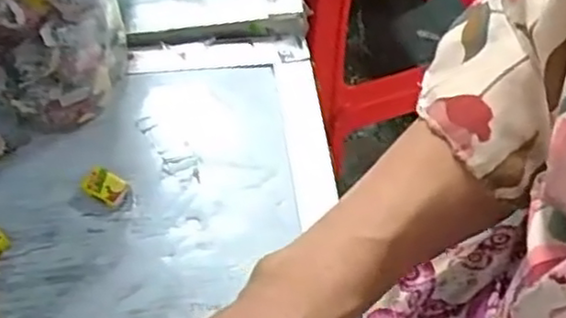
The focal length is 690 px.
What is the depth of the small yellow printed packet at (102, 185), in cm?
39.7
